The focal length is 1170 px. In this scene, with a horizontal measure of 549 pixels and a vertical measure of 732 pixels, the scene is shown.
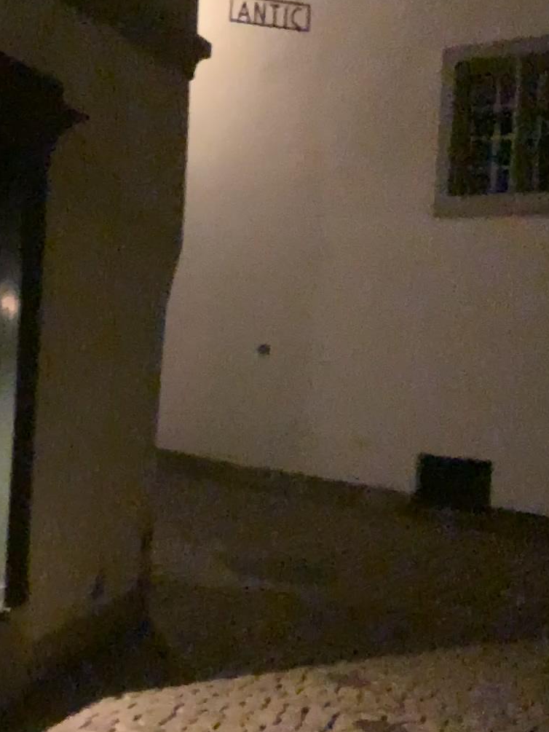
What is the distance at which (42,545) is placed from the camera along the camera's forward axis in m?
4.79

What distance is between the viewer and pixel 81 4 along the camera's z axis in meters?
4.81

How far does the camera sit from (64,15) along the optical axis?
15.4 ft

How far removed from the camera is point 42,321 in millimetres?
4693

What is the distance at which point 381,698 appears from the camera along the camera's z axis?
504cm

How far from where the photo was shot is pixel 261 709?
15.6 feet

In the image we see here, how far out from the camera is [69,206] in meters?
4.78
